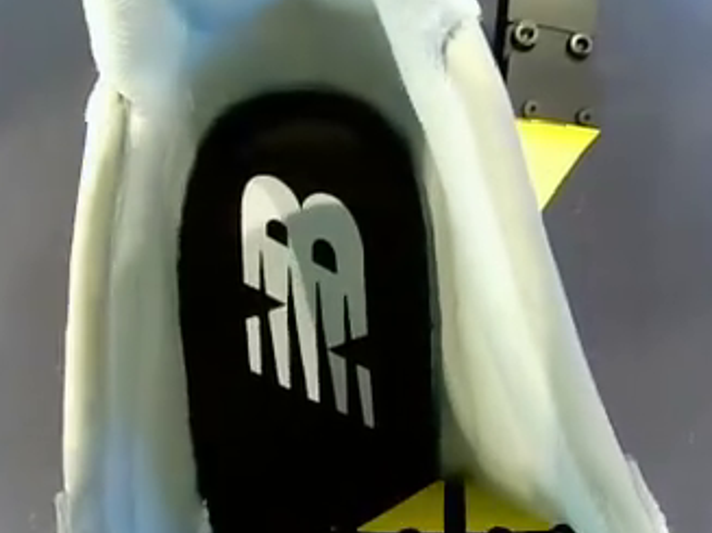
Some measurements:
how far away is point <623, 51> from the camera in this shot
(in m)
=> Approximately 0.154 m.
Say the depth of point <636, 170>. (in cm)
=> Approximately 14.4 cm.
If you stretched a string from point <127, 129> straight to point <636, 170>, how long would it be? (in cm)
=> Approximately 16.0 cm.
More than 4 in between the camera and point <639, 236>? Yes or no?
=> Yes.
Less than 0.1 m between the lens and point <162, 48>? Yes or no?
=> Yes.
